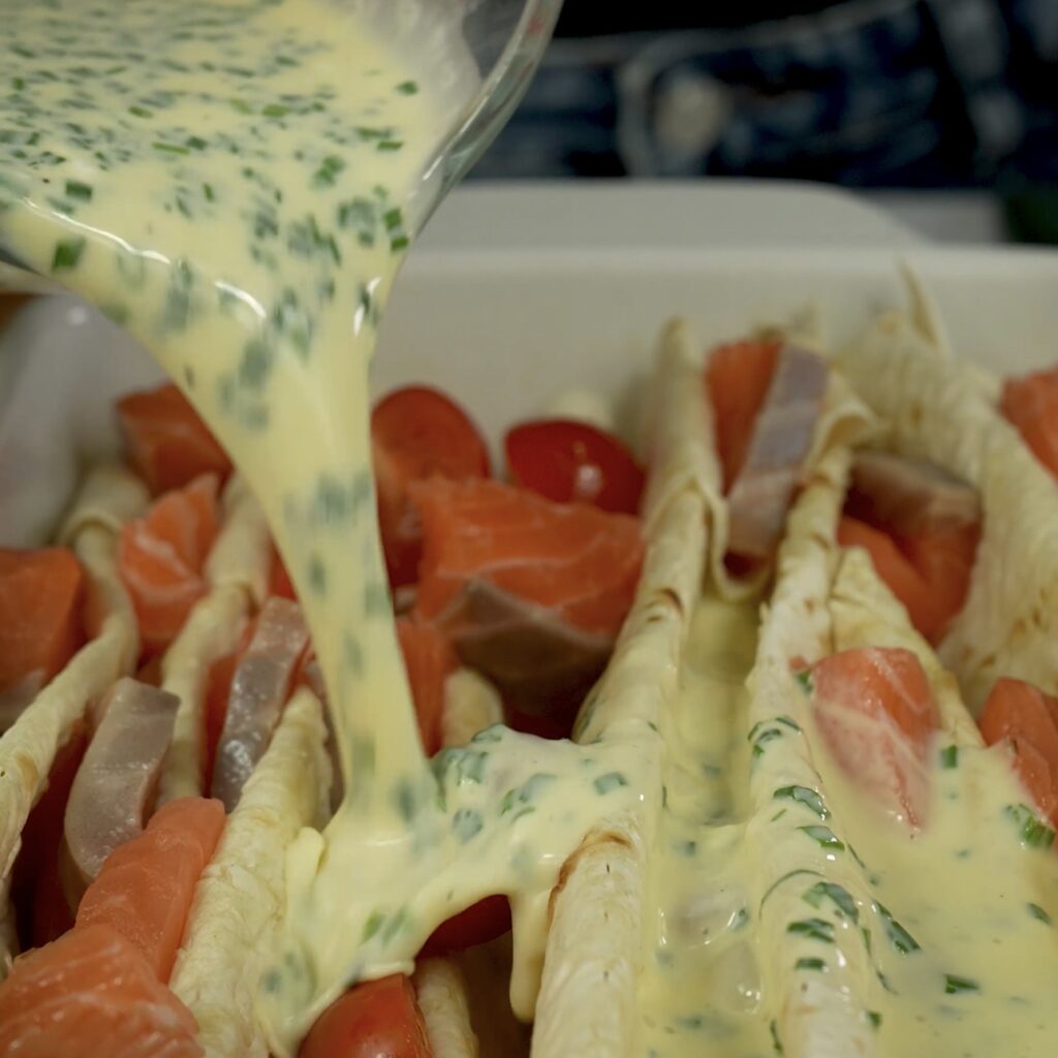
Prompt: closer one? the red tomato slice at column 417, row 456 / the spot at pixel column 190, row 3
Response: That's the spot at pixel column 190, row 3.

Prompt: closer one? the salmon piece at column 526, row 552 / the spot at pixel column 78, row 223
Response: That's the spot at pixel column 78, row 223.

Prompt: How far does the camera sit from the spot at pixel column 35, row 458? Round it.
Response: I'd say 39 cm.

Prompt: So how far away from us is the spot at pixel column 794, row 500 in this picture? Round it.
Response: Around 37 cm.

